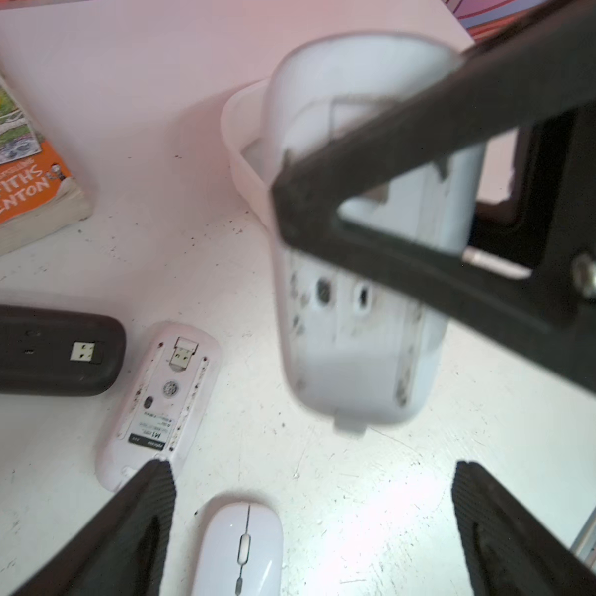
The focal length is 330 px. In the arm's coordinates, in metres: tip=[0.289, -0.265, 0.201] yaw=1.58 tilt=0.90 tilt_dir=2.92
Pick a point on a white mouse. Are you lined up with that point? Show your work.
White mouse: pixel (241, 549)
Where the gripper would land, going straight down: (258, 457)
Gap right in the image: about -0.009 m
Gap up in the image: about -0.051 m
Image right, in the arm's axes = (cos(yaw), sin(yaw)) = (cos(1.58), sin(1.58)) = (-0.009, 1.000)
Image up, in the arm's axes = (-sin(yaw), cos(yaw)) = (-1.000, -0.009)
Move = gap right * image right + gap up * image up = -0.009 * (-0.009, 1.000) + (-0.051) * (-1.000, -0.009) = (0.051, -0.009) m
Target = tip + move = (0.289, -0.265) + (0.051, -0.009) = (0.340, -0.274) m
Distance to move = sqrt(0.051^2 + (-0.009)^2) = 0.052 m
Lined up (within 0.02 m)? 0.052 >= 0.02, so no
